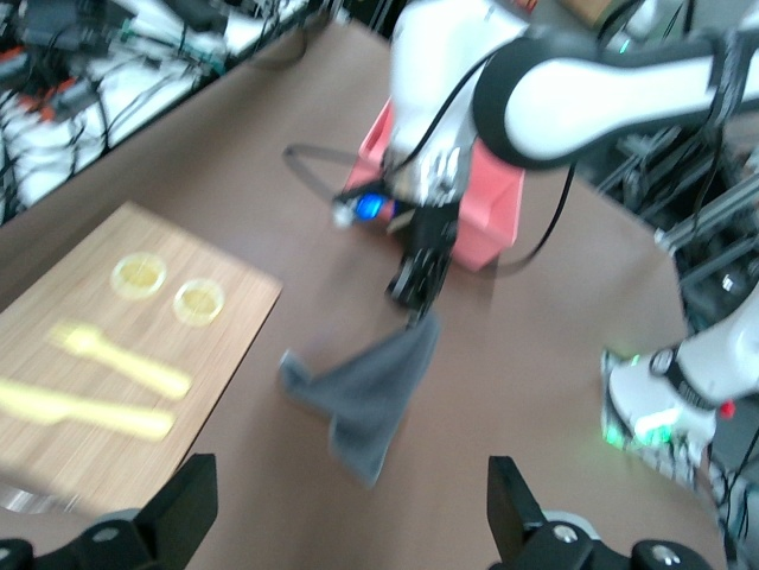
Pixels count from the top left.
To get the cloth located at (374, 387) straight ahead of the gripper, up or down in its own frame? Move the gripper down.
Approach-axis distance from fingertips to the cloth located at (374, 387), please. Roughly 16.9 in ahead of the tips.
